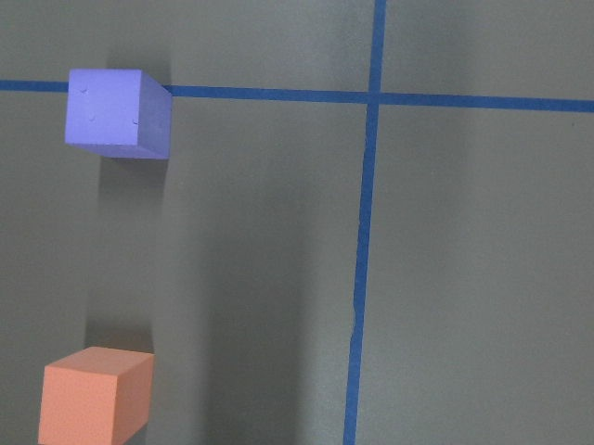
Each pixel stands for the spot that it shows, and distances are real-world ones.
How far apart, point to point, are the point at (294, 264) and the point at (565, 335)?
Roughly 0.230 meters.
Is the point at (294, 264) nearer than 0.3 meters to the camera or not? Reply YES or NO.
NO
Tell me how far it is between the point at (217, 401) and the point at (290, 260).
About 0.141 meters, straight-line.
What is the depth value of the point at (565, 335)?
Its depth is about 0.350 meters.
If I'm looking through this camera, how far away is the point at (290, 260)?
I'd say 0.377 meters.
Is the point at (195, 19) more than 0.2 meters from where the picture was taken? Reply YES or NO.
YES
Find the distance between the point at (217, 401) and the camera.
0.378 meters, roughly.
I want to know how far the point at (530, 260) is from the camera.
Looks like 0.355 meters.
